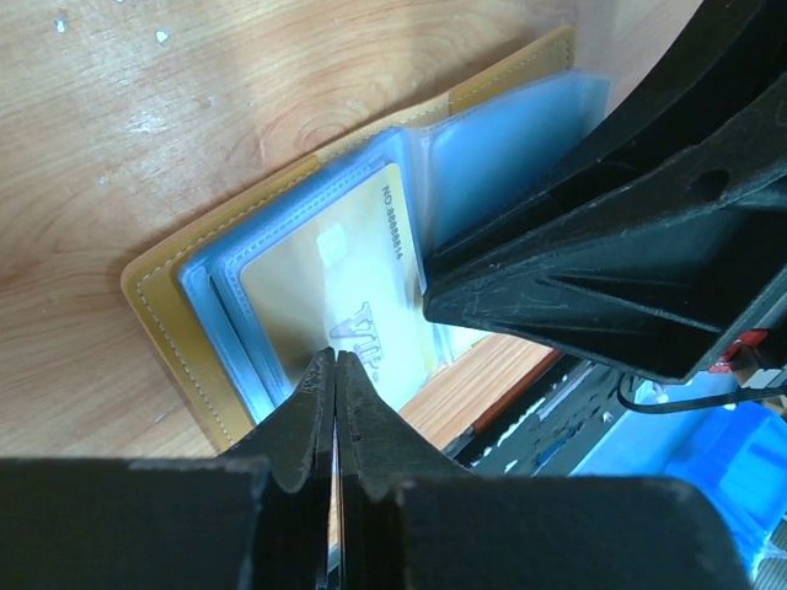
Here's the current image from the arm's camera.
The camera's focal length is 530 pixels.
Operator: Rotate the picture 90 degrees anticlockwise: which edge, bottom or top, is the card holder seen at x=155, y=294 now closer to?
Robot: Bottom.
Operator: If the camera rolled a half turn around its lens axis, which side of the image would the card holder seen at x=155, y=294 be on, left or right?
Robot: Right.
